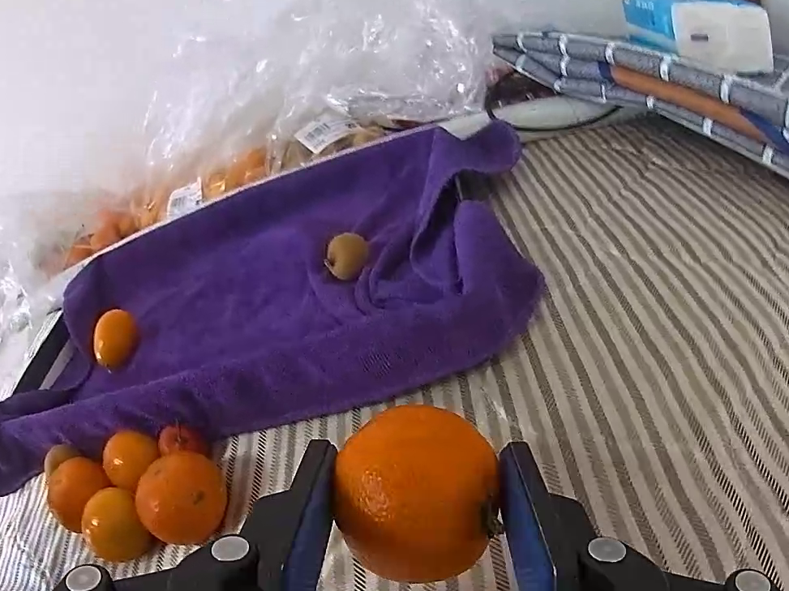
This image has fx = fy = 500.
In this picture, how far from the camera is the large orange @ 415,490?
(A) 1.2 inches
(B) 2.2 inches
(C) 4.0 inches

(C) 4.0 inches

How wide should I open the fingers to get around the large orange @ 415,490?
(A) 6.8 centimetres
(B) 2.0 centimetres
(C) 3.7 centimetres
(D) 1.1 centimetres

(C) 3.7 centimetres

